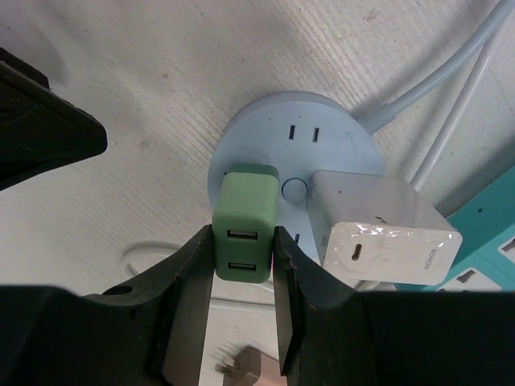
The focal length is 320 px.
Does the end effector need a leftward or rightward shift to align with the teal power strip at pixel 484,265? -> right
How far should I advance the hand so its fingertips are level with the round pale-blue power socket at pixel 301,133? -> 0.050 metres
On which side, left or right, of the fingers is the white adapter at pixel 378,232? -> right
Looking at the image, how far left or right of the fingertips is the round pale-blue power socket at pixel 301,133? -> right: 0.029 metres
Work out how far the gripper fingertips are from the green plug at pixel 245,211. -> 0.024 metres
